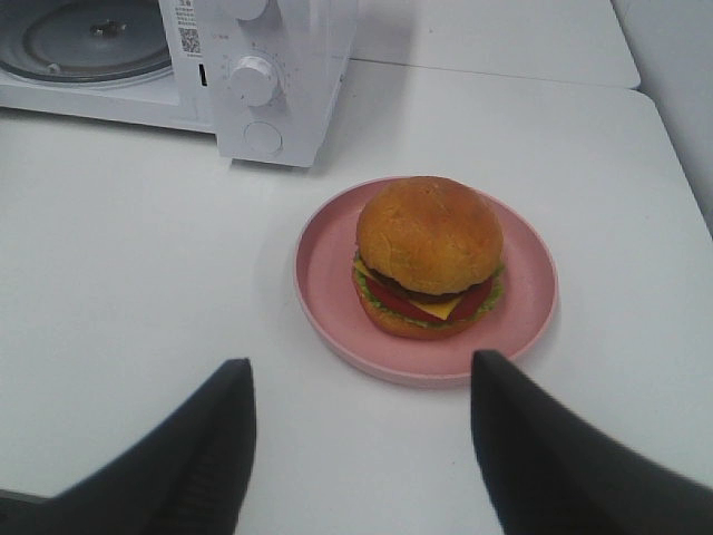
[request] side-to-side offset of the plate located at (324, 302) from fingertips
[reply] 1.9 cm left
[request] How much distance separates the camera from the plate located at (324, 302)?
[reply] 43.7 cm
